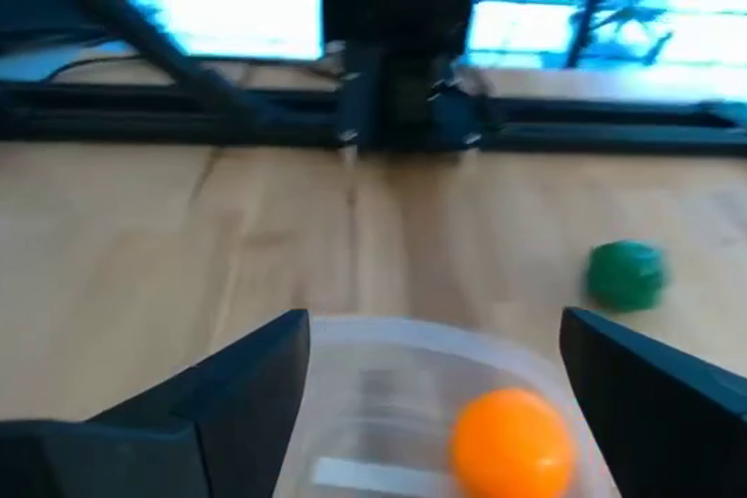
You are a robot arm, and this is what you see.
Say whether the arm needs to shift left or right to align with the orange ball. right
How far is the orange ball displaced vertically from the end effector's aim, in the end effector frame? 9.0 centimetres down
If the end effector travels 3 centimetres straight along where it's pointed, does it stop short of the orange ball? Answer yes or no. yes
